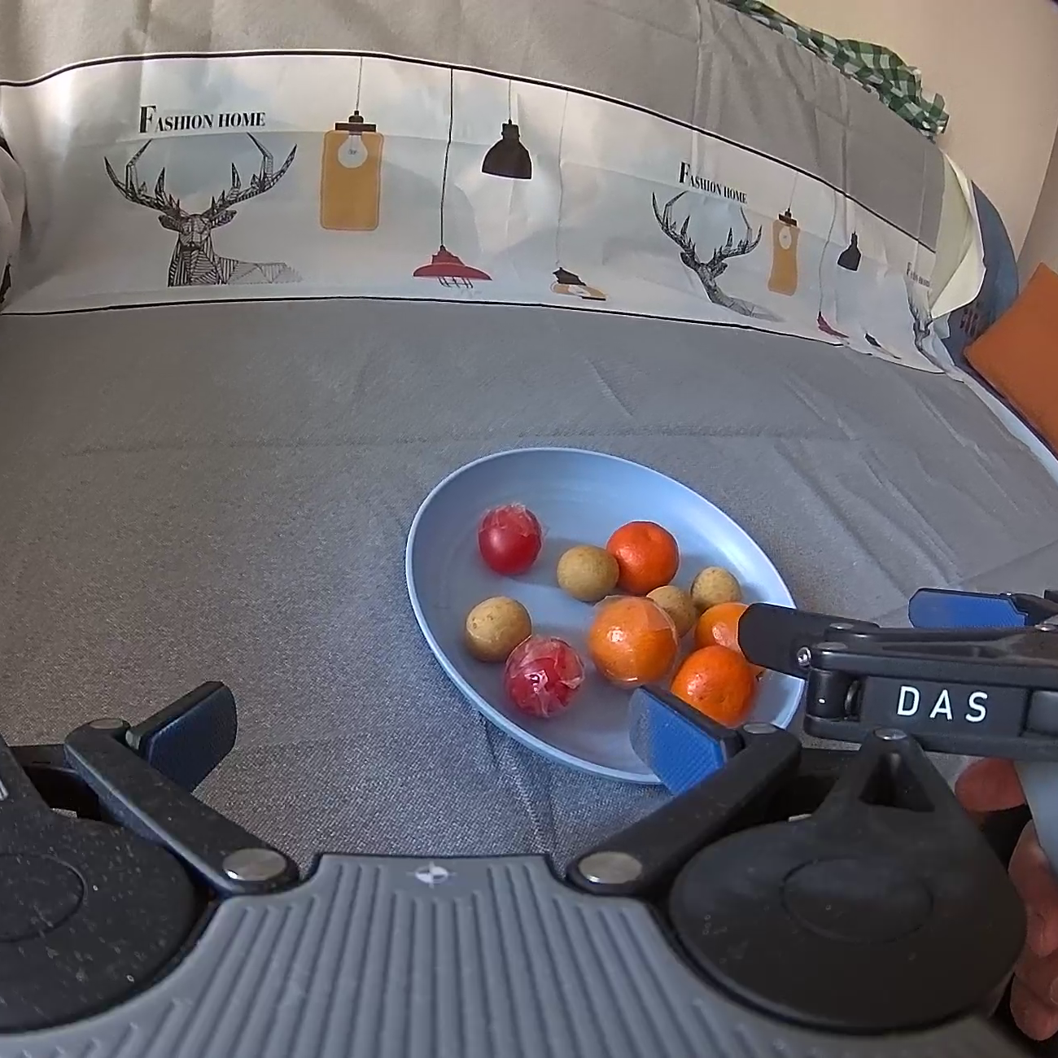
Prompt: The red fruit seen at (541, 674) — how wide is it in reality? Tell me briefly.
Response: Maybe 3.0 cm.

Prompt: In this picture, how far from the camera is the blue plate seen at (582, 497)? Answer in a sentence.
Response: The blue plate seen at (582, 497) sits about 33.3 cm away.

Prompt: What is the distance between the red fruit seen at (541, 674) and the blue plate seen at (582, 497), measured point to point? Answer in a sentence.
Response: My estimate is 14.2 cm.

